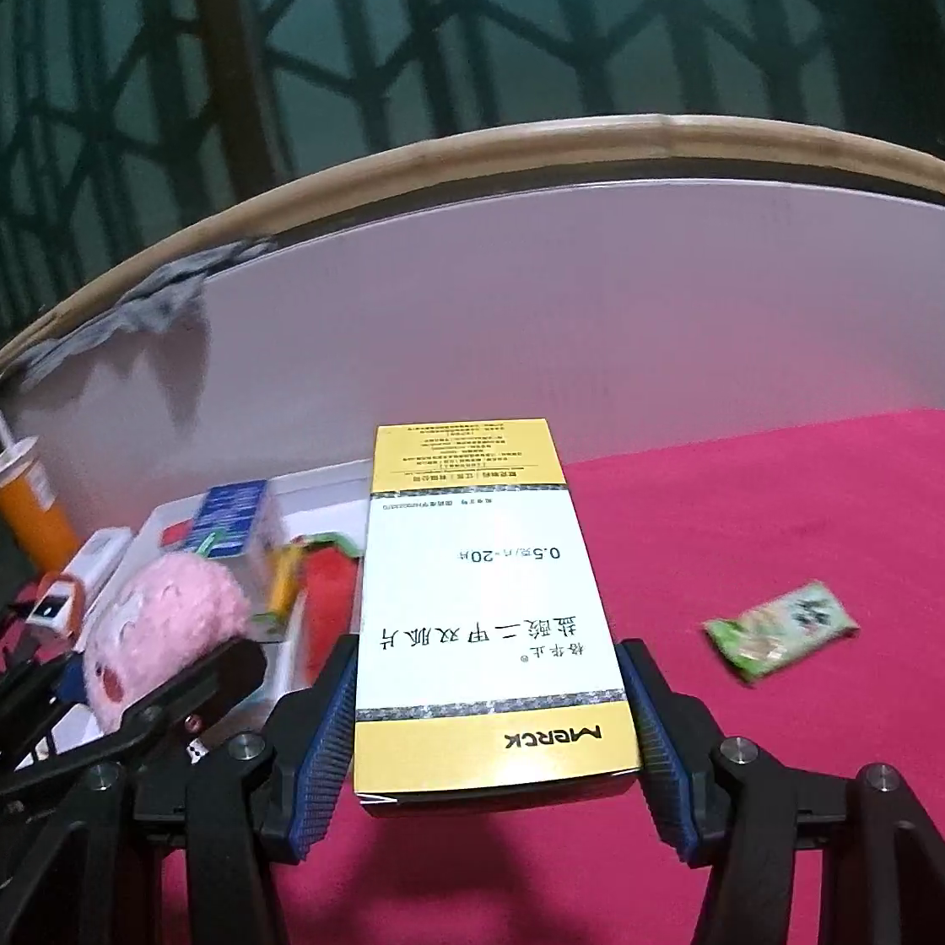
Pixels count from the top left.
Q: Please compute the straight-line distance between the yellow-and-white medicine carton at x=483, y=604 and the plush at x=166, y=629. Give it in metres. Roughly is fine. Answer in a sentence.
A: They're about 0.09 m apart.
Q: width of the yellow-and-white medicine carton at x=483, y=604, in metres? Roughly is fine. Tell me briefly.
A: 0.05 m
Q: What distance is the green snack packet at x=782, y=629 from the camera at, in metres? Roughly is fine. Answer in a sentence.
A: It's roughly 0.26 m from the lens.
Q: How far does the camera sit from the white box at x=318, y=490, in metres? Roughly is fine. Tell me briefly.
A: Looks like 0.48 m.
Q: What is the distance between the camera and the plush at x=166, y=629, in metres? Roughly is fine. Tell me briefly.
A: Estimated at 0.13 m.
Q: Depth to the yellow-and-white medicine carton at x=483, y=604, please. Give it in metres. Roughly is fine. Answer in a sentence.
A: It's about 0.11 m away.
